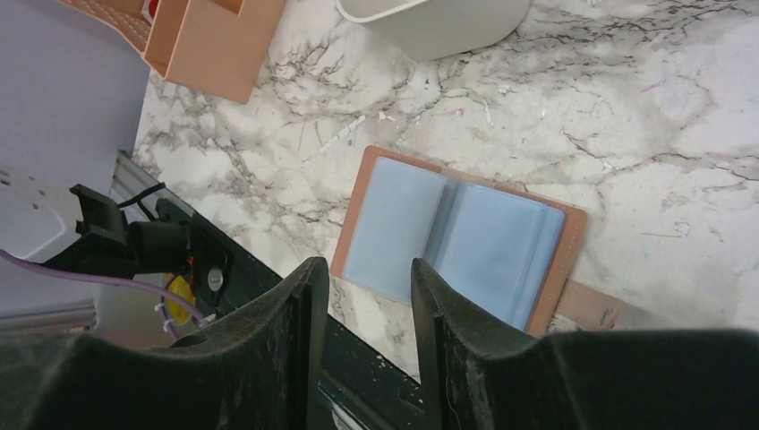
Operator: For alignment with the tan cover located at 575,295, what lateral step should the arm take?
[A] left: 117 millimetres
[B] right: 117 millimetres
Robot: [B] right: 117 millimetres
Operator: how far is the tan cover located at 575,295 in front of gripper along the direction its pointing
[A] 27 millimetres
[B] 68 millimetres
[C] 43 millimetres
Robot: [A] 27 millimetres
